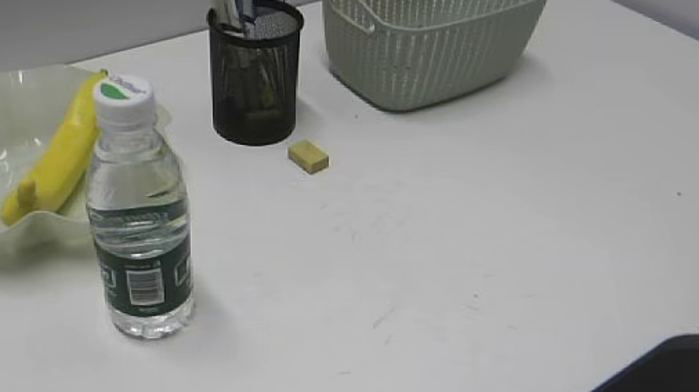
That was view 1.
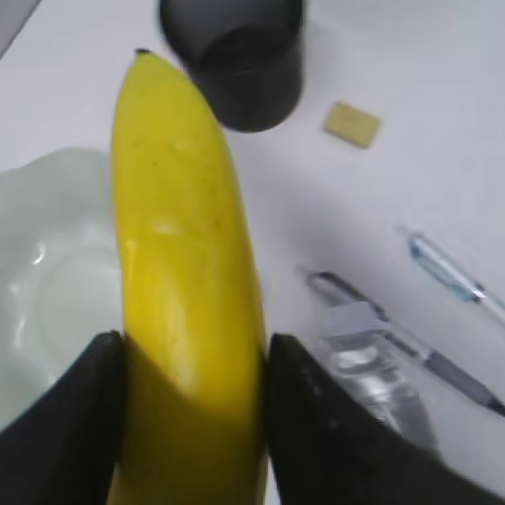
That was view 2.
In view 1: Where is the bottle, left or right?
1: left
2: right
1
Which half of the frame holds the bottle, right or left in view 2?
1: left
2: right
2
